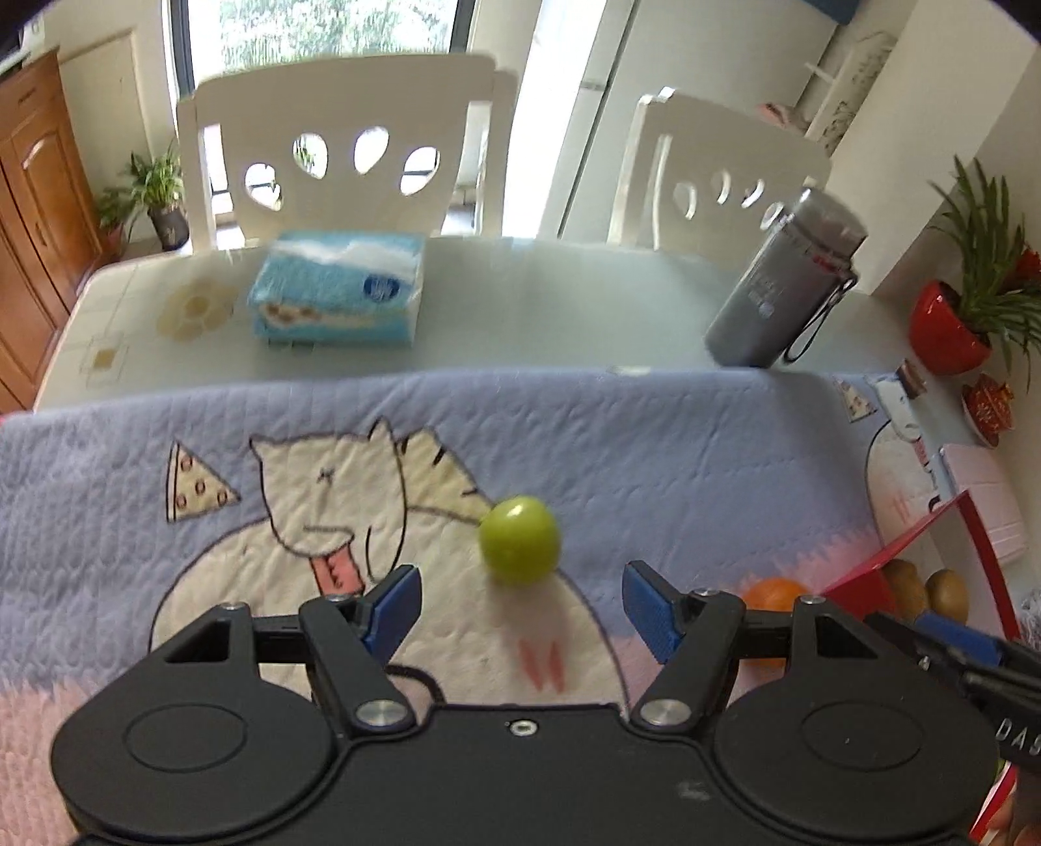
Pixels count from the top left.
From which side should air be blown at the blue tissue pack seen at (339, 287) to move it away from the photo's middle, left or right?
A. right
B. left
A. right

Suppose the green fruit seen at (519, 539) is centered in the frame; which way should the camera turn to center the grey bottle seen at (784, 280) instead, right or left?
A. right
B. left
A. right

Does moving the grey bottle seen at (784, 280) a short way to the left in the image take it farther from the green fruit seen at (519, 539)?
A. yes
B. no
B. no

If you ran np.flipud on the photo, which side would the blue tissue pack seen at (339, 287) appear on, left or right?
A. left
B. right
A. left

